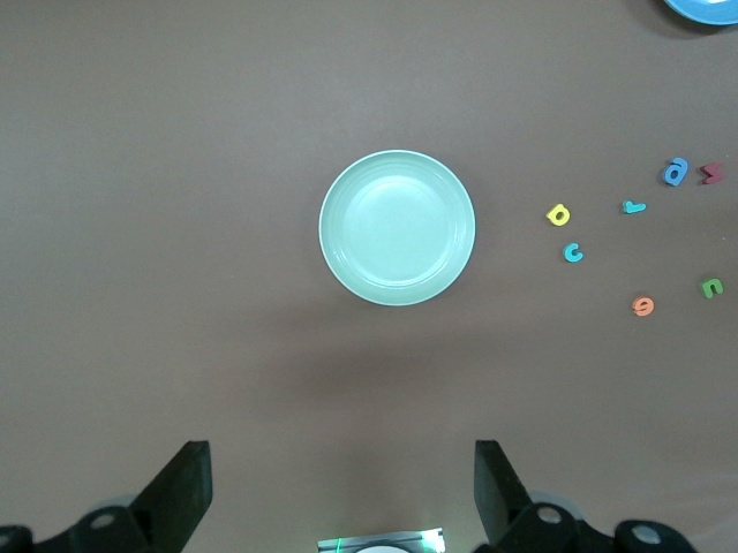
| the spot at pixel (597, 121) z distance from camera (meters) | 0.562 |
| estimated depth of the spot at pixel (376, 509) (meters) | 0.673 |
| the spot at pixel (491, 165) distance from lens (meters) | 0.573 |
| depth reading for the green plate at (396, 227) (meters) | 0.583 |
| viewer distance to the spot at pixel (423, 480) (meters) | 0.663 |
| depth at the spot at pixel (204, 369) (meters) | 0.627 |
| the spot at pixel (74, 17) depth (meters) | 0.537 |
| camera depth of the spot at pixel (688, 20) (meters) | 0.539 |
